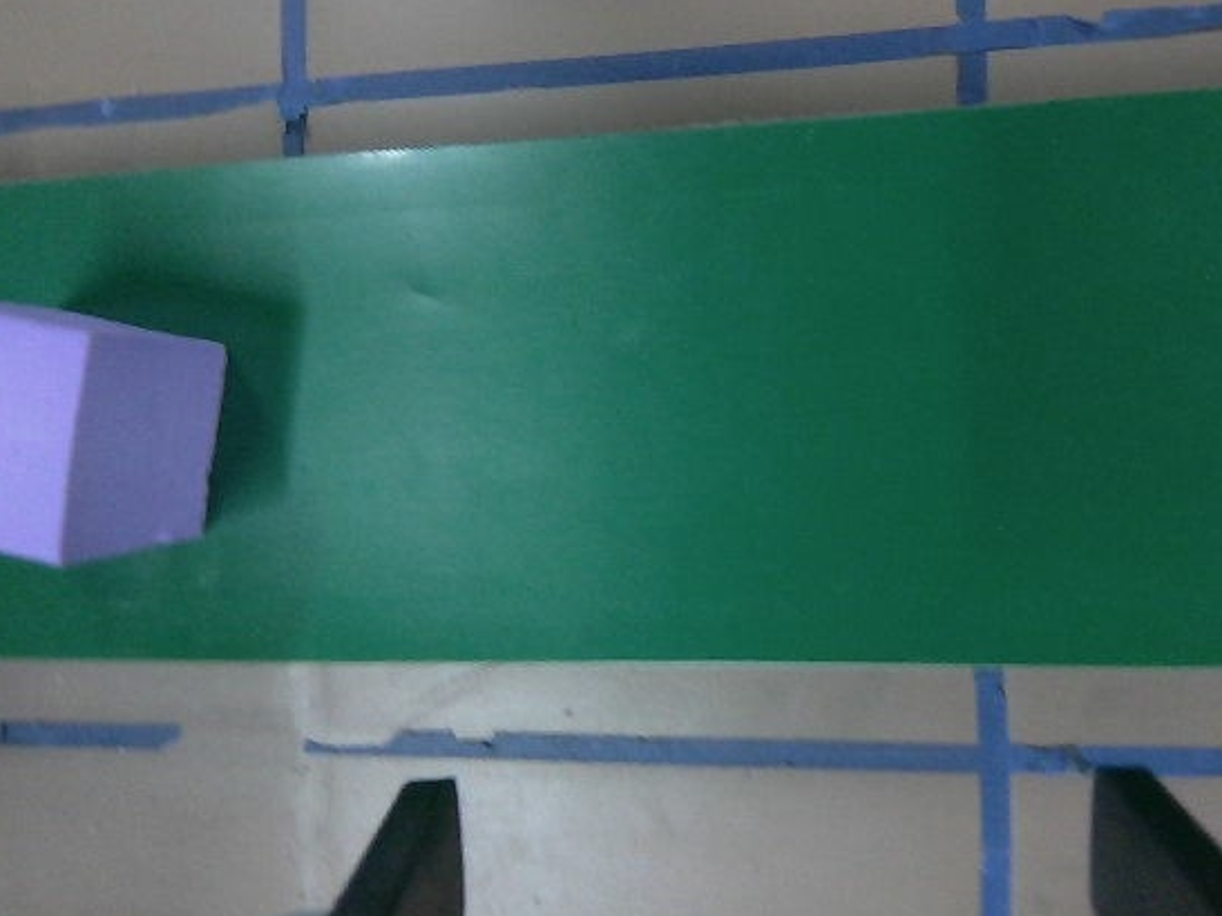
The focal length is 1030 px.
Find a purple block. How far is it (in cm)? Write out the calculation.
Position in the image: (86, 434)
Endpoints: (73, 562), (102, 320)
Size in the image = sqrt((102 - 73)^2 + (562 - 320)^2) = 244 px
Real size: about 6.5 cm
Distance from the camera = focal length * real size / size in the image = 1030 * 6.5 / 244 = 27.4 cm
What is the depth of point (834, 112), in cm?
35.2
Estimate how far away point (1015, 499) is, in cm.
27.8
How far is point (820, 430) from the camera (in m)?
0.287
